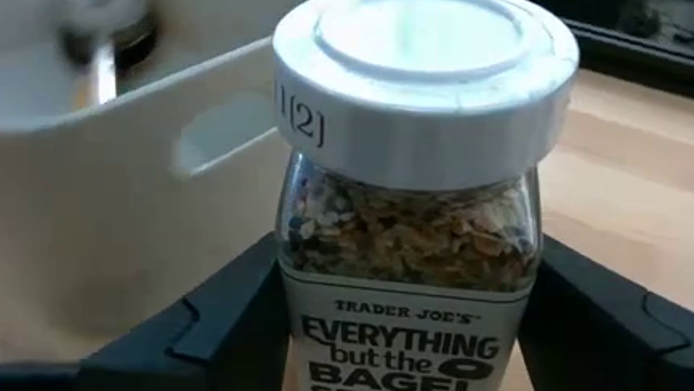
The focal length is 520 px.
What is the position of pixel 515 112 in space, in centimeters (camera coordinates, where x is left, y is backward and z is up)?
(-2.0, -6.1, 1.0)

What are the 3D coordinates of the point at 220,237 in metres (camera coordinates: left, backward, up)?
(0.037, -0.157, -0.012)

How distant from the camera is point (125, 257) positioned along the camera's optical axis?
0.445 feet

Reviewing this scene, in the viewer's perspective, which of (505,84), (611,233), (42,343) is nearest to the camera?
(505,84)

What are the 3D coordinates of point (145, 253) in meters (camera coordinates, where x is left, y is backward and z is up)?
(0.053, -0.138, -0.015)

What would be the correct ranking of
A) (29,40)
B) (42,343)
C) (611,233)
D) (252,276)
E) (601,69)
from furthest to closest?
(601,69), (29,40), (611,233), (42,343), (252,276)

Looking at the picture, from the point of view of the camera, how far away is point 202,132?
0.728ft

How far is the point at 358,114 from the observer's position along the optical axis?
0.203 feet

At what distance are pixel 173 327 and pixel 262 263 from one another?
0.078 feet

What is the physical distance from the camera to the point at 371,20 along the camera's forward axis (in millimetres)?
75

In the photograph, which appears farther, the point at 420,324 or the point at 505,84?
the point at 420,324

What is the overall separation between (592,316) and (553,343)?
0.014 m

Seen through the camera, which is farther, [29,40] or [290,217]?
[29,40]

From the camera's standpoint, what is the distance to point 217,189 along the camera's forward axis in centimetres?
14.2

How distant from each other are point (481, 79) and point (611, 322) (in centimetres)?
3.9

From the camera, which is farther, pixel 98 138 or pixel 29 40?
pixel 29 40

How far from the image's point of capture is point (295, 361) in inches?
3.97

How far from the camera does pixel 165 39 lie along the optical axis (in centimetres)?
26.0

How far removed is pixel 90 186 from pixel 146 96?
24mm

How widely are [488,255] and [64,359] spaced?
128 millimetres

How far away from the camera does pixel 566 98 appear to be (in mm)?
67

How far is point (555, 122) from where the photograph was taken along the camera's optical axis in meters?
0.067

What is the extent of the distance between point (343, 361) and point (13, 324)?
0.113 meters
